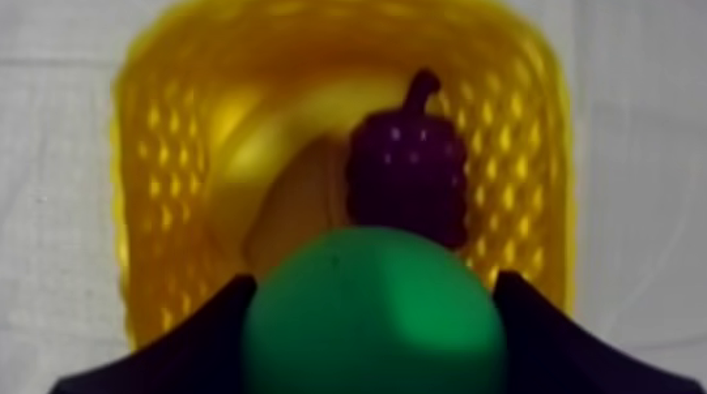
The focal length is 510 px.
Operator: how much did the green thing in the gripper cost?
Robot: can't tell from the photo
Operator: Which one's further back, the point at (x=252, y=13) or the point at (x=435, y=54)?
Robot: point at (x=435, y=54)
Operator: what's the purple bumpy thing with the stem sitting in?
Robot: the yellow basket
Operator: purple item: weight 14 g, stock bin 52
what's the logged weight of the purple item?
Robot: 14 g
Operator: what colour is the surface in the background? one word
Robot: grey
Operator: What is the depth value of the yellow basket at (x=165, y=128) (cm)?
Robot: 19.1
